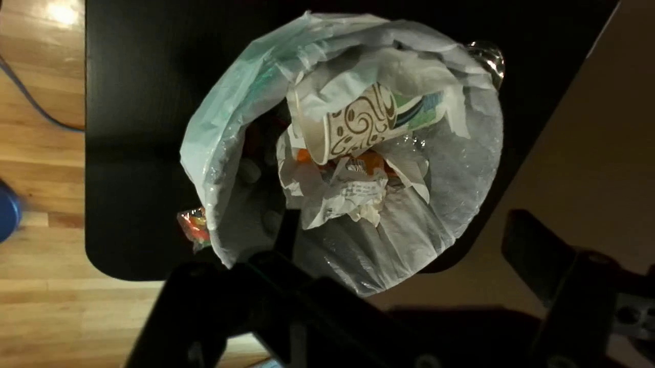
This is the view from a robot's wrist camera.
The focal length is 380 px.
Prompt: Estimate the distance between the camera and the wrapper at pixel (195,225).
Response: 600 mm

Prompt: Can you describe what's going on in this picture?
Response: A trash bin lined with a pale plastic bag is seen from above, with a patterned paper cup and crumpled paper inside. It stands on a dark surface, with light wooden flooring to the left. Dark gripper parts reach in along the bottom edge.

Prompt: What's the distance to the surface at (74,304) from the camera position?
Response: 1537 mm

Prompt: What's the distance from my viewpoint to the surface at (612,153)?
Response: 663 mm

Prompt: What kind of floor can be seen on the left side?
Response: It is a light-colored wooden floor.

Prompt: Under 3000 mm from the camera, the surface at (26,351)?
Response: yes

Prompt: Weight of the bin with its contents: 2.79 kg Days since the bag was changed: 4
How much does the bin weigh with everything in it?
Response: The bin and its contents weigh 2.79 kg.

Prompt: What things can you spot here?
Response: Lined bin, paper cup, crumpled paper, shiny wrappers, dark cable, blue object

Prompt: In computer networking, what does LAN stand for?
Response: Local area network

